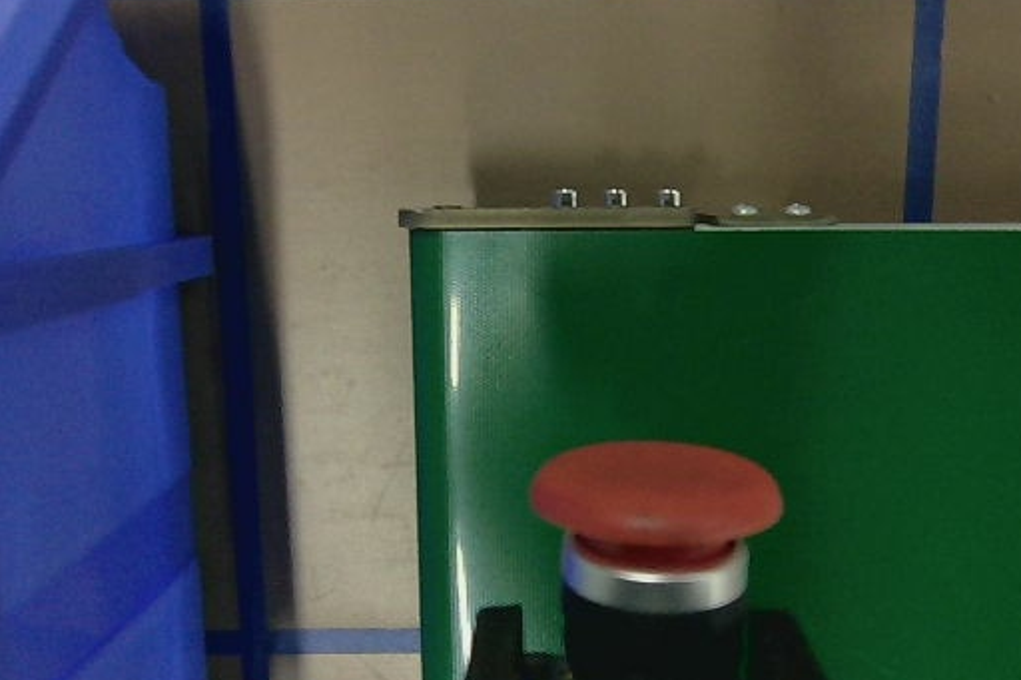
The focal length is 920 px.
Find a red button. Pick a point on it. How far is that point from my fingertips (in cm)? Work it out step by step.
Where the fingertips would meet: at (649, 662), depth ≈ 16.0 cm
Red button: at (627, 495), depth ≈ 14.6 cm
Ahead = object depth - fingertip depth = 14.6 - 16.0 = -1.4 cm
Right of the fingertips ≈ -0.5 cm
Down from the fingertips ≈ -3.1 cm
Straight-line distance = √(ahead² + right² + down²) = √((-1.4)² + (-0.5)² + (-3.1)²) = 3.4 cm
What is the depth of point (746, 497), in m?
0.15
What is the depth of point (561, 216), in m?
0.25
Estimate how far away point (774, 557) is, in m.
0.27
